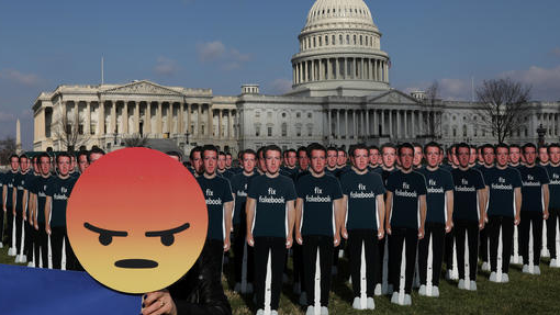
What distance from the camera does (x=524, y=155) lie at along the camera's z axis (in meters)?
12.4

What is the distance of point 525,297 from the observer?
9784mm

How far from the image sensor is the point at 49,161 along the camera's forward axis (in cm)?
1096

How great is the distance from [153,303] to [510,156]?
450 inches

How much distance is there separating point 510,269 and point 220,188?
7803 millimetres

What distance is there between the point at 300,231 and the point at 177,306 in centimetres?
644

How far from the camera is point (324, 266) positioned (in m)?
8.64

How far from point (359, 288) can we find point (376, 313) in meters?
0.51

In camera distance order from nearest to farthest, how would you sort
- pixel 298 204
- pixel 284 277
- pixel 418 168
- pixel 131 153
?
pixel 131 153 < pixel 298 204 < pixel 418 168 < pixel 284 277

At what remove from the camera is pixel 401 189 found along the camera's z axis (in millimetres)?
9604

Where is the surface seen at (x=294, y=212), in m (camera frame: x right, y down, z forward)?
(0.24, 0.89, 8.57)

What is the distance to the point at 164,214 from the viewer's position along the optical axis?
1947 mm

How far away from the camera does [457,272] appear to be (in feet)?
38.0

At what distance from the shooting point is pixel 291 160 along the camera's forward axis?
1424 centimetres

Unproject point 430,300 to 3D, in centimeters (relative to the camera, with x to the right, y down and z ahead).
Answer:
(279, 264, 972)

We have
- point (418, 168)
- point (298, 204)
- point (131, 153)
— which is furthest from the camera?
point (418, 168)

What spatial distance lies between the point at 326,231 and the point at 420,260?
243 cm

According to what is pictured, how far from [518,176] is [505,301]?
287 centimetres

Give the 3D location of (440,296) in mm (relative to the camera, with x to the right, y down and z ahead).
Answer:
(3055, 2648, 9975)

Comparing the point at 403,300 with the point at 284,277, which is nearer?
the point at 403,300

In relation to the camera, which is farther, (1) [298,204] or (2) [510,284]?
(2) [510,284]

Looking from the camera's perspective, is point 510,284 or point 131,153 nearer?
point 131,153

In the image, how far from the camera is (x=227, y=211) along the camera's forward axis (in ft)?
28.1
